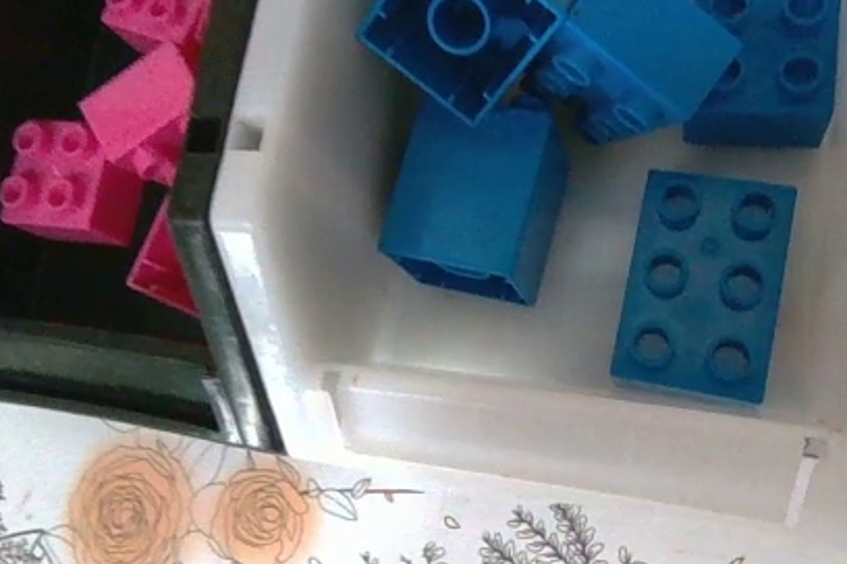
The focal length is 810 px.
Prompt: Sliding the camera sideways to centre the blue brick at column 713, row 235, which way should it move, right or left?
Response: right

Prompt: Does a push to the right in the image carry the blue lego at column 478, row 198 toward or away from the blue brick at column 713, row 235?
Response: toward

